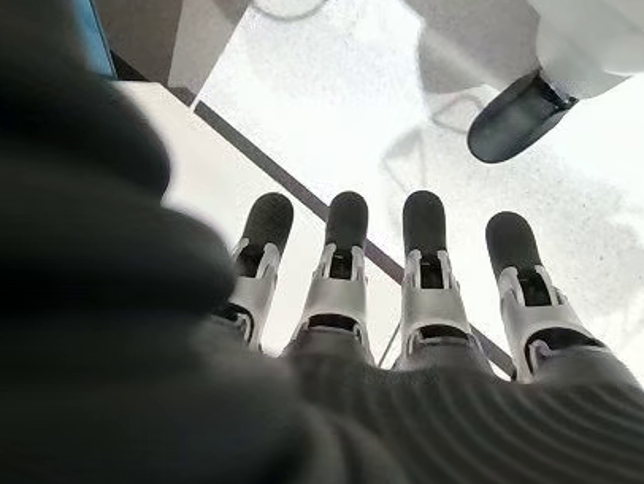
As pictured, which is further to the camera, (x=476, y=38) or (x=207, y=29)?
(x=207, y=29)

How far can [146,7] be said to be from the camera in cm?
64.3

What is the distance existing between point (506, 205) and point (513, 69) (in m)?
0.151

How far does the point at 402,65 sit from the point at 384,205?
168 mm

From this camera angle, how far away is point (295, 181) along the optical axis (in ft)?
1.997

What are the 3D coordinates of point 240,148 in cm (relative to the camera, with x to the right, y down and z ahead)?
(-10.4, -11.9, 59.9)

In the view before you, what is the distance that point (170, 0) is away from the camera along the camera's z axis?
0.626m

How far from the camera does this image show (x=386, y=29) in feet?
1.740

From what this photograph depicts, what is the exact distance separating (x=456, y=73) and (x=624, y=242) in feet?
0.855

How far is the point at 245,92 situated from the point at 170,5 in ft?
0.516

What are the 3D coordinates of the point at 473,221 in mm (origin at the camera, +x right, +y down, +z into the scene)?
(180, -25, 553)

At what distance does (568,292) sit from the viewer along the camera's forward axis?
53.6 centimetres

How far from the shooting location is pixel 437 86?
52.7 centimetres

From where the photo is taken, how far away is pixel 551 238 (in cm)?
52.8

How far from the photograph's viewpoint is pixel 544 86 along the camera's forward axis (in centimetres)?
46.5

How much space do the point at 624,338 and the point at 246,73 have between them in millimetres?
555

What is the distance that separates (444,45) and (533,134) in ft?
0.458

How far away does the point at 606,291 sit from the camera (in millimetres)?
521

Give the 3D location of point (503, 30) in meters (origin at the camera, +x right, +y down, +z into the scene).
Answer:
(0.194, -0.226, 0.485)
